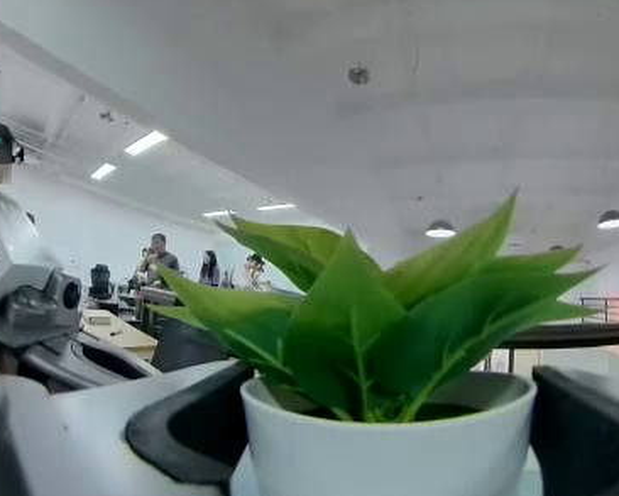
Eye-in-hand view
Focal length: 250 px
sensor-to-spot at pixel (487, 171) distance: 3.59m
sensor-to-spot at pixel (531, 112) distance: 2.22m
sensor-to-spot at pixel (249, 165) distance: 2.57m
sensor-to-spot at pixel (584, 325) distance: 0.47m
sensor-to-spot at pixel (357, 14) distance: 1.91m
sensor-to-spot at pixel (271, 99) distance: 2.56m
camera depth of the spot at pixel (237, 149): 2.41m
